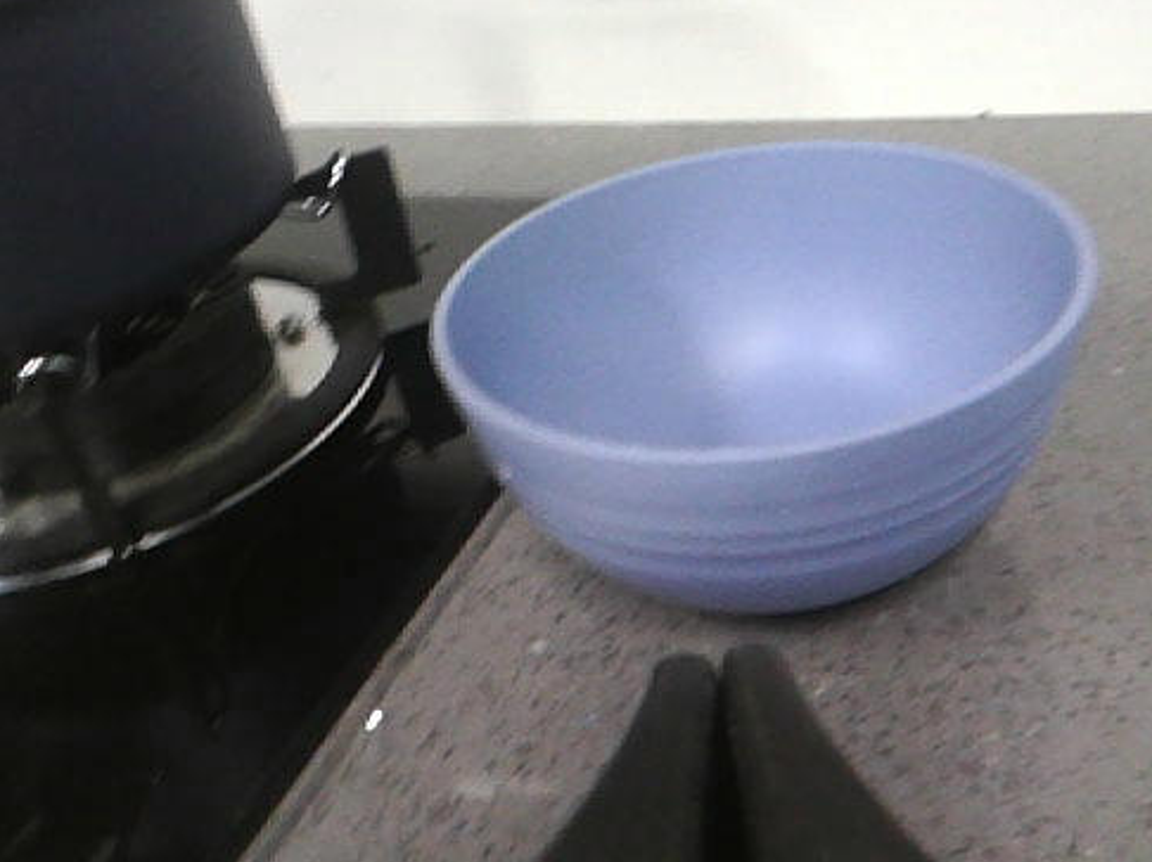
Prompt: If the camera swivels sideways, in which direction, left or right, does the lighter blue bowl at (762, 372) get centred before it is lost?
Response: Right

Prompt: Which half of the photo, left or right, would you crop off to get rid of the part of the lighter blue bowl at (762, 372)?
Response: Right

